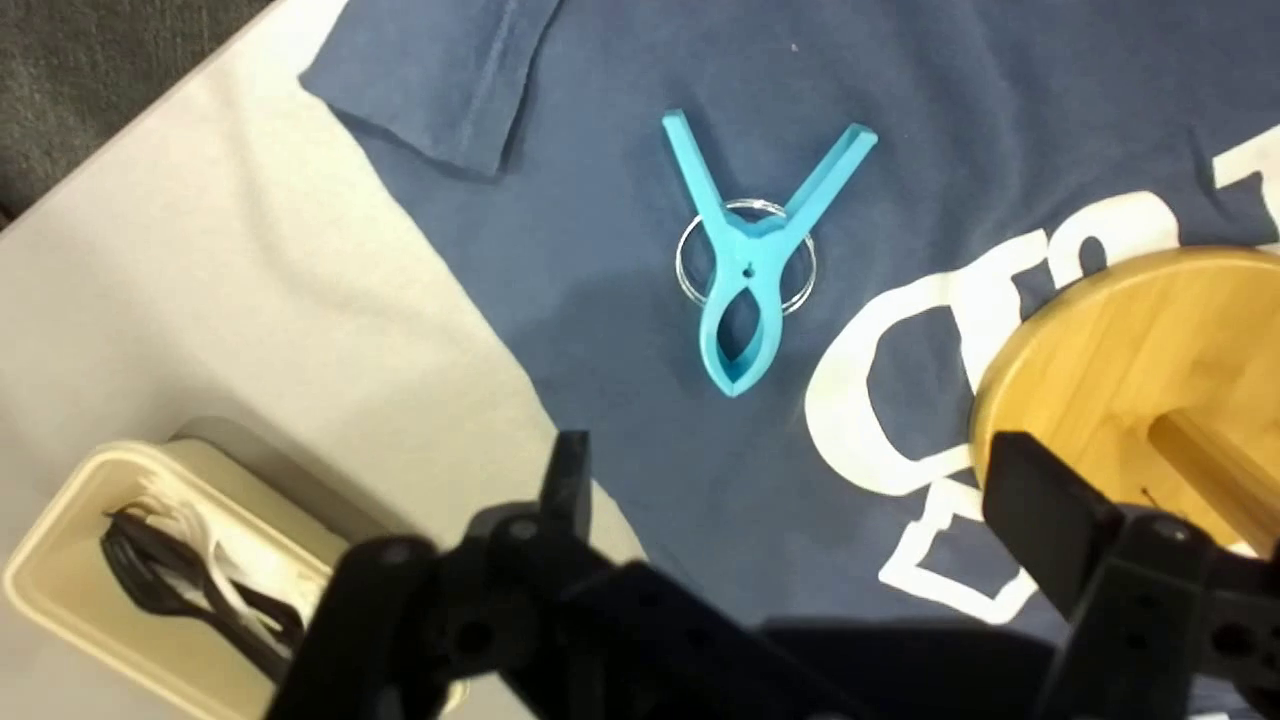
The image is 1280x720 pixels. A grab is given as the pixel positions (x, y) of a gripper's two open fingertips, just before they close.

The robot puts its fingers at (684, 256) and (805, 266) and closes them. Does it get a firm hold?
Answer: Yes

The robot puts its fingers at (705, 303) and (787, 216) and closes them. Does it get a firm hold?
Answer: No

